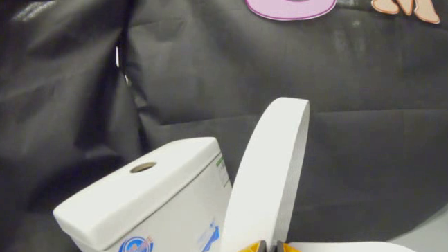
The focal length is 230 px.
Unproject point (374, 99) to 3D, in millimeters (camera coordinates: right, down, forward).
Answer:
(423, -103, 550)

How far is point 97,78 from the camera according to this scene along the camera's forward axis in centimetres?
48.2

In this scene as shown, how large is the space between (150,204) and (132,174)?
82 millimetres

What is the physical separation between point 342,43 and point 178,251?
66.1 cm

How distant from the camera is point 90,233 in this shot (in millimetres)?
171

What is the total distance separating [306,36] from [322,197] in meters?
0.569

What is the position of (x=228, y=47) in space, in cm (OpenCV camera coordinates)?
(0.1, -25.0, 59.8)

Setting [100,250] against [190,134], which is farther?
[190,134]

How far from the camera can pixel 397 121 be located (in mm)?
548

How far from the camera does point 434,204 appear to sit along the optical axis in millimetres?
583

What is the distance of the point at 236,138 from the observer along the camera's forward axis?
651 mm

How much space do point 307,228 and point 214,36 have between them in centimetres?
78.2

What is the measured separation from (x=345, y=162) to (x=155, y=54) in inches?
26.76

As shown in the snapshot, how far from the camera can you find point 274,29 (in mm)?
562

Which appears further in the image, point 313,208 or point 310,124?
point 313,208

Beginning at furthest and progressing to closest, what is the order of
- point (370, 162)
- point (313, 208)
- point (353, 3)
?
point (313, 208) > point (370, 162) > point (353, 3)

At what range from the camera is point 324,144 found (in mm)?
609

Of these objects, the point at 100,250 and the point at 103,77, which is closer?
the point at 100,250

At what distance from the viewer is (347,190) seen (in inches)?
24.77

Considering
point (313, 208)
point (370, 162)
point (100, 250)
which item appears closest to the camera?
point (100, 250)

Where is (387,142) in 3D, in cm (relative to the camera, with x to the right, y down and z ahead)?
(49.9, 4.5, 56.8)

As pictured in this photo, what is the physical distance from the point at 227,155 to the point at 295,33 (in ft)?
1.460

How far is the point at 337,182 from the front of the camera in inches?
24.74
